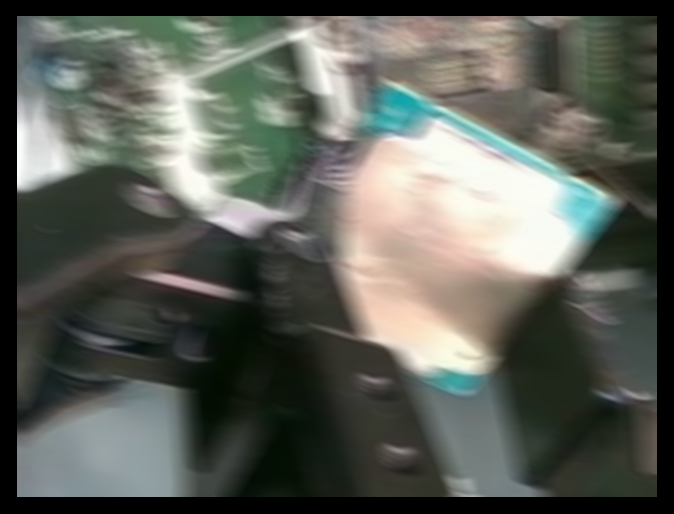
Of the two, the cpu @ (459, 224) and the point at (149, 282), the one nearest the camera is the point at (149, 282).
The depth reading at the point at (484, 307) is 14.6 centimeters.
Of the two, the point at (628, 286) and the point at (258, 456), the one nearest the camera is the point at (258, 456).
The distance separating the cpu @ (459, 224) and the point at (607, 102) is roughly 18.0 centimeters.
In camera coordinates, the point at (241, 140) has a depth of 31.3 centimeters.
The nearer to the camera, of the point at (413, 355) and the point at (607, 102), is the point at (413, 355).
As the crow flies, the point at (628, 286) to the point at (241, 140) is 16.2 centimeters.
